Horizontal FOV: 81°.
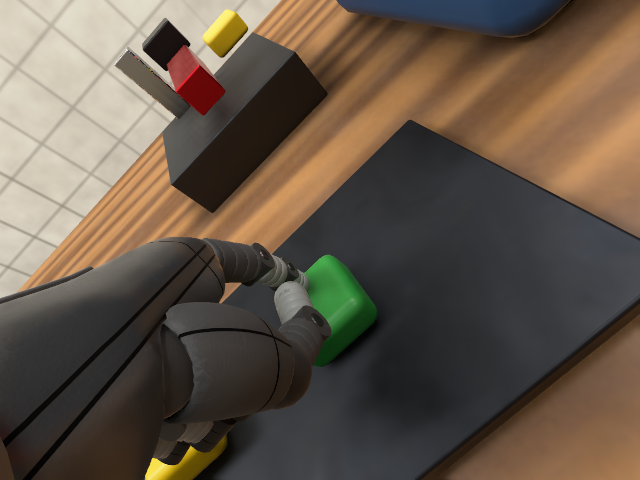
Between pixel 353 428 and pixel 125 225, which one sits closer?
pixel 353 428

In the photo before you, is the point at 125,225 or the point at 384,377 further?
the point at 125,225

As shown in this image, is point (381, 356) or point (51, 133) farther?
point (51, 133)

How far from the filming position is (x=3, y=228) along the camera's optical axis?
2.43m

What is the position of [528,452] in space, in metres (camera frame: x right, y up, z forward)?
(0.072, -0.073, 0.128)

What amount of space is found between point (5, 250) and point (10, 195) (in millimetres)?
421

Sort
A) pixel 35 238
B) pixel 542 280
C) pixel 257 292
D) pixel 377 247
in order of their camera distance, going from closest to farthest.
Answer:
pixel 542 280
pixel 377 247
pixel 257 292
pixel 35 238

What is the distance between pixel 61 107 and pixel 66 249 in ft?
6.74

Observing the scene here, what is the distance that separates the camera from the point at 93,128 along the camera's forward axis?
7.604 feet

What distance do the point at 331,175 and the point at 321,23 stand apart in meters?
0.27

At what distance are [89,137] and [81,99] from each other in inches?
9.00

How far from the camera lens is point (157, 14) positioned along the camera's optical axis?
213.4 centimetres

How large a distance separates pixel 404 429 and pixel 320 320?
0.06m

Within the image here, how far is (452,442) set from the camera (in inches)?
5.23

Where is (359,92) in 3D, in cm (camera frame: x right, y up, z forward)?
(3.3, 12.5, 31.6)

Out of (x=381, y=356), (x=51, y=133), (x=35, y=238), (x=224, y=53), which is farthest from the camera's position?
(x=35, y=238)

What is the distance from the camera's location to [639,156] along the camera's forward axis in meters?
0.15

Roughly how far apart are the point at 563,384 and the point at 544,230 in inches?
2.29

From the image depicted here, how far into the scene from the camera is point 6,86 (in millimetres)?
2054

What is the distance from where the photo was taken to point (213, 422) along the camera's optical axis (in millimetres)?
112

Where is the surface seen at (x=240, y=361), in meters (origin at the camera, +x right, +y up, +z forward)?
(-0.017, -0.026, 0.079)

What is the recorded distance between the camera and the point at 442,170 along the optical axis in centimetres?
20.0

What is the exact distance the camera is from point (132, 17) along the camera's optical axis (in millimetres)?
2099
